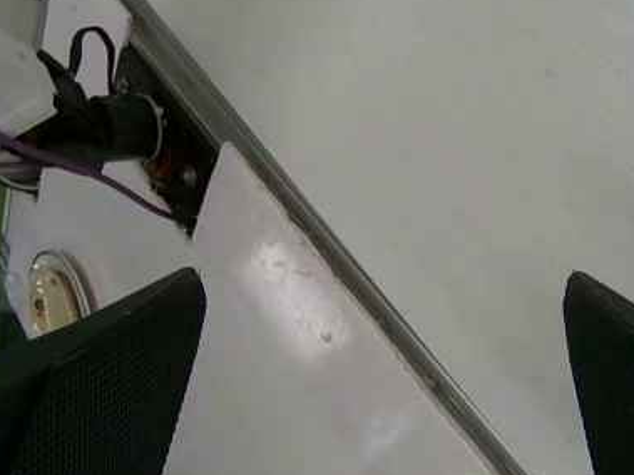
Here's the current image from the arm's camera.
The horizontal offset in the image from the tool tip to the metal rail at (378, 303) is 19 mm to the left.
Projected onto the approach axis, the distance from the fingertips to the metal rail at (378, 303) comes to 168 mm.
